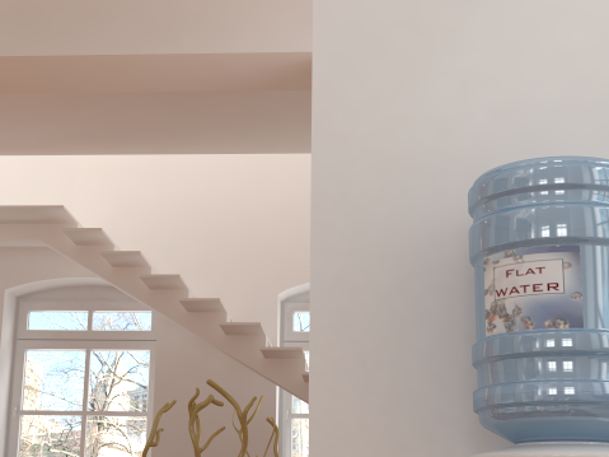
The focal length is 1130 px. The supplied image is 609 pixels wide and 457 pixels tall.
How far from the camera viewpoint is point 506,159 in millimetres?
2761

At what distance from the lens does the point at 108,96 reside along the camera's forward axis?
7182 mm

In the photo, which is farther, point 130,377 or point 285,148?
point 130,377

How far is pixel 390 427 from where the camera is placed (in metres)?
2.61

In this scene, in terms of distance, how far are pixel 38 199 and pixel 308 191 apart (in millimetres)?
2300

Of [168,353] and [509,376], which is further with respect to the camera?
[168,353]

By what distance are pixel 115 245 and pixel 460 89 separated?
245 inches

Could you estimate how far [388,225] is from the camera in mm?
2733

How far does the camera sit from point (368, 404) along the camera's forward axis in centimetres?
263

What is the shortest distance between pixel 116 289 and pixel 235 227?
1.21 meters

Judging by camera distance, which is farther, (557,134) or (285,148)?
(285,148)

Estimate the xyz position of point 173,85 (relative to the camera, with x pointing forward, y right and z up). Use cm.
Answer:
(595, -69, 75)

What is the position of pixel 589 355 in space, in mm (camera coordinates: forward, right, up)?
(2202, 551, -246)

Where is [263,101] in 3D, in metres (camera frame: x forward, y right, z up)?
(7.25, -0.26, 0.82)

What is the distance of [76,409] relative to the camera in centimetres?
1119

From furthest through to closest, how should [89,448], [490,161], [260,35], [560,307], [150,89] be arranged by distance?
[89,448] > [150,89] > [260,35] > [490,161] > [560,307]

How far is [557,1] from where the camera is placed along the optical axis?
286 centimetres

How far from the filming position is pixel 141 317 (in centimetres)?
1139

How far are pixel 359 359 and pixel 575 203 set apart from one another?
0.66m

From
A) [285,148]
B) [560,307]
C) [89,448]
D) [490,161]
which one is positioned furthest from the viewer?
[89,448]

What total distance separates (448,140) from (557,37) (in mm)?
385

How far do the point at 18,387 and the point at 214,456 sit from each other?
1.85m

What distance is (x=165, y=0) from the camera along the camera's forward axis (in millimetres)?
5617
